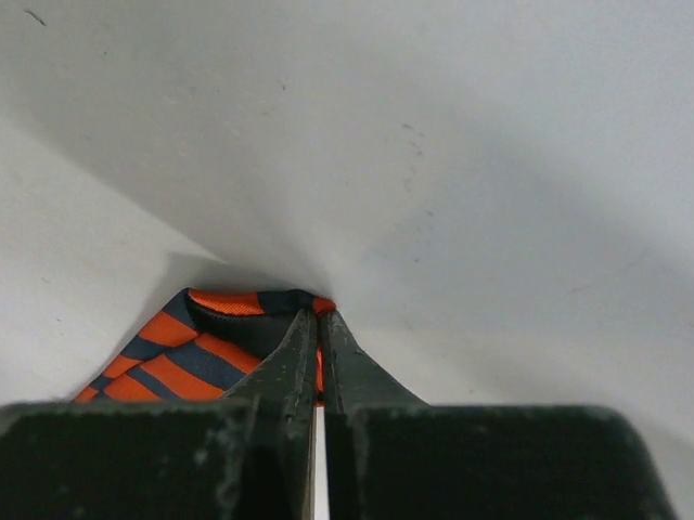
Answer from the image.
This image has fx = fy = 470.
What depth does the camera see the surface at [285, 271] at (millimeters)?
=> 139 mm
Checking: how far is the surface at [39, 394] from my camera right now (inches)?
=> 11.8 in
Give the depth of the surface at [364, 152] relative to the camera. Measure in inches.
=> 4.1 in
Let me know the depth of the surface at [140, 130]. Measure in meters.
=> 0.117 m
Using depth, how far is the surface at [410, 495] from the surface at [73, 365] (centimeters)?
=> 26.5 cm
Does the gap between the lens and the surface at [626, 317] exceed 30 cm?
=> no
